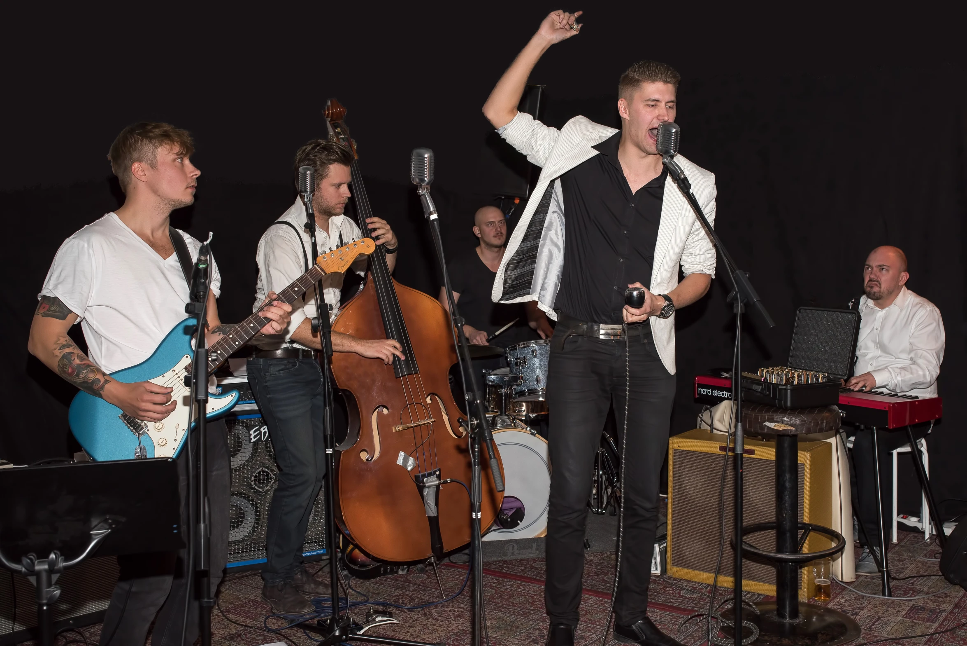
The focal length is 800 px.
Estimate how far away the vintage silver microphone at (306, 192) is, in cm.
303.5
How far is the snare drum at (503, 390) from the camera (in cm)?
465.2
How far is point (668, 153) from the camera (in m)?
2.500
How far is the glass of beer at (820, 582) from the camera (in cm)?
378.1
